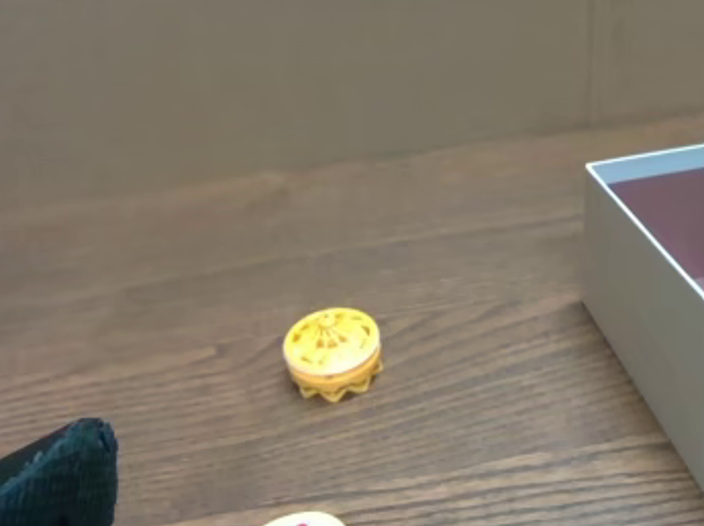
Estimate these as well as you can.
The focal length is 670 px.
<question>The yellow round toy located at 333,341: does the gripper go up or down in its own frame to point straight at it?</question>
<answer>down</answer>
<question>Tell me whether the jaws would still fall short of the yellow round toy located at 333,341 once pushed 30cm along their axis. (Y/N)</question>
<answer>N</answer>
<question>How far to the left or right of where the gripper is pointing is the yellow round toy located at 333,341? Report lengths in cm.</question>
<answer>left: 5.7</answer>
